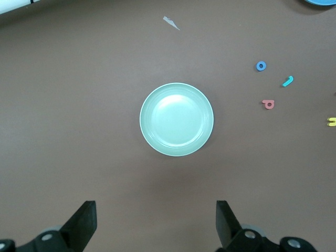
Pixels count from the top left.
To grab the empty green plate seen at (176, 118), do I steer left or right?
right

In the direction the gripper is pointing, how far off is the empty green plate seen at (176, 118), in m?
0.404

